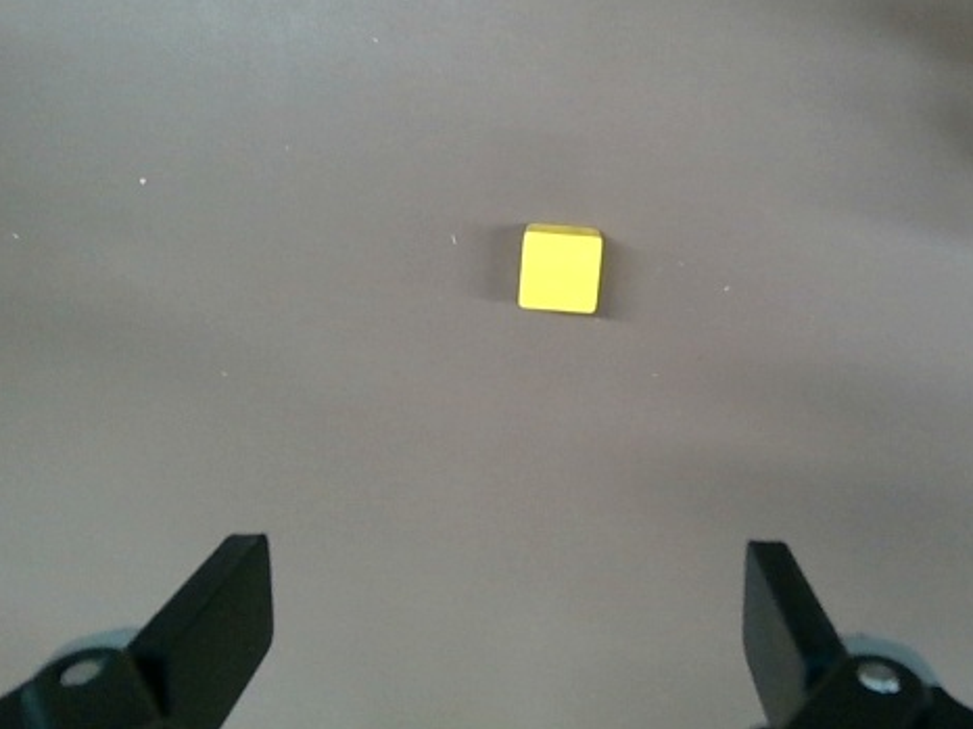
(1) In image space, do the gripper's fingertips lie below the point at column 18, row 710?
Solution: no
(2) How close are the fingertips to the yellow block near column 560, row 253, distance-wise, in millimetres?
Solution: approx. 360 millimetres
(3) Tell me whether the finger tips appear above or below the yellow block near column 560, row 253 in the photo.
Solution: below
